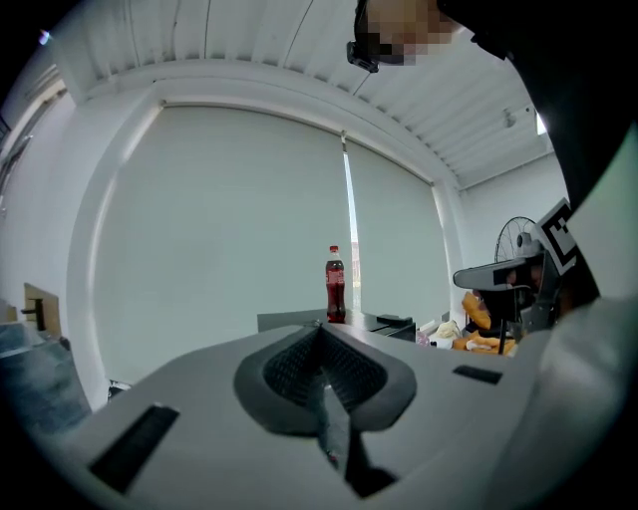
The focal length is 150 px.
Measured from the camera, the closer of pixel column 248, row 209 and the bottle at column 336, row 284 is the bottle at column 336, row 284.
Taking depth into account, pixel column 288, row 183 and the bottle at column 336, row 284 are 30.9 inches apart.
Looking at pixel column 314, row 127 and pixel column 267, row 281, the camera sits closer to pixel column 267, row 281.
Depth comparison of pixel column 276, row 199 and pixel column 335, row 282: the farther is pixel column 276, row 199.
